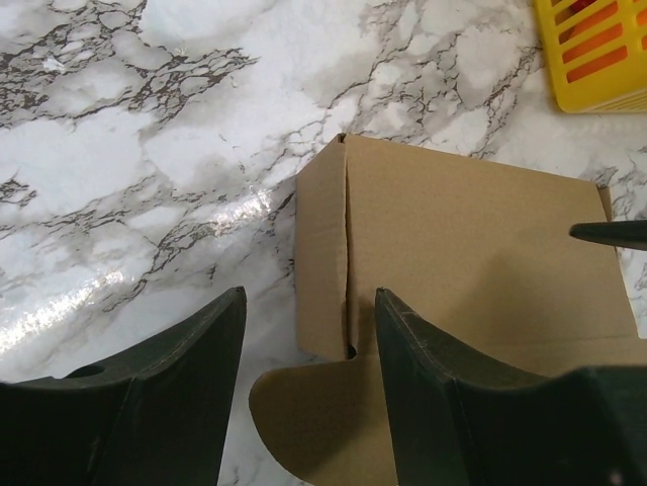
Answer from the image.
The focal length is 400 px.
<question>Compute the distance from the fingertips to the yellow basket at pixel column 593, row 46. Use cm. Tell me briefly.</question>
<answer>Estimated at 26 cm.</answer>
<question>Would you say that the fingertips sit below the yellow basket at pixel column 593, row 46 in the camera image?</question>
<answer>Yes.</answer>
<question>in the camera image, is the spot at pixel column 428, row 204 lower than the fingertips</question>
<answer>No.</answer>
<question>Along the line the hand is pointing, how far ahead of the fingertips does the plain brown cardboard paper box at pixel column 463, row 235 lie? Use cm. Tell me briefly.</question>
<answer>Roughly 4 cm.</answer>
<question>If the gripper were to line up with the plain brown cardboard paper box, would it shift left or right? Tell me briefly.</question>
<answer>Right for the plain brown cardboard paper box.</answer>
